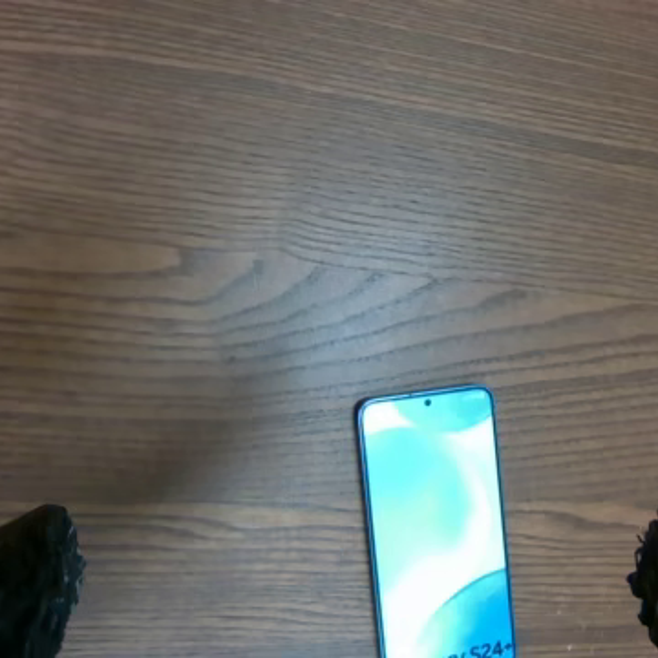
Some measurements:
The straight-line distance between the gripper tips and the phone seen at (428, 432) is 21.7 cm.
